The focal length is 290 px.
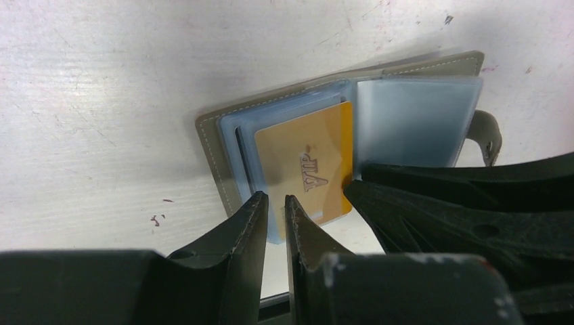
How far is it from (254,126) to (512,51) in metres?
0.181

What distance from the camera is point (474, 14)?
16.5 centimetres

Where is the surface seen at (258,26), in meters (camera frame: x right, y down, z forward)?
(-0.012, -0.062, 0.131)

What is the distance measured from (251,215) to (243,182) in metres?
0.055

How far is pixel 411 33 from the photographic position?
158 mm

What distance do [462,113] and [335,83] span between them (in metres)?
0.069

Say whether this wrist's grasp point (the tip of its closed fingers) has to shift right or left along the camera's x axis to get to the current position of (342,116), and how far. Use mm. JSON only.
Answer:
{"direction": "right", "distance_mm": 36}

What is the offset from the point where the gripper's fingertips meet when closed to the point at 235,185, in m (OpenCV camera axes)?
(-0.023, -0.006, 0.018)

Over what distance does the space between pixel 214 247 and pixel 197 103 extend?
8.4cm

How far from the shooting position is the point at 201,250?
76 millimetres

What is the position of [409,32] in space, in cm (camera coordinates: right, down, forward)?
(6.7, -7.2, 15.7)

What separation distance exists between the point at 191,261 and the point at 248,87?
0.098m

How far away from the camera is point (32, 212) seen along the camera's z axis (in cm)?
14.3

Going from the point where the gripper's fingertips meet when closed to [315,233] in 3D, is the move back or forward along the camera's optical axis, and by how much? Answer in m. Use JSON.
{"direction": "back", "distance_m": 0.058}

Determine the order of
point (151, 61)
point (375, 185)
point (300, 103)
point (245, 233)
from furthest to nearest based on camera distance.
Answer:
point (375, 185)
point (300, 103)
point (151, 61)
point (245, 233)

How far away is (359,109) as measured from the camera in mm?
163

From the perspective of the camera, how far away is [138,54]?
12.1 centimetres

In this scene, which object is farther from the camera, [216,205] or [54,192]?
[216,205]

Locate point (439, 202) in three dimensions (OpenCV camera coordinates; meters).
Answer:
(0.075, 0.017, 0.141)

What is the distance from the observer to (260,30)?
0.433 ft

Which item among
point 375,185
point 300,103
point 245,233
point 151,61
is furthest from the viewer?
point 375,185

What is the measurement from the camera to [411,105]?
0.516 feet

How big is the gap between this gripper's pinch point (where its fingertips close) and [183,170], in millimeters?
53

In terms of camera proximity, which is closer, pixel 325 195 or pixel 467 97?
pixel 467 97

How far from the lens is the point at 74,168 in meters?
0.138

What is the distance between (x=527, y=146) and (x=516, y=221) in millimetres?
196

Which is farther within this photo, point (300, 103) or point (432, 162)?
point (432, 162)
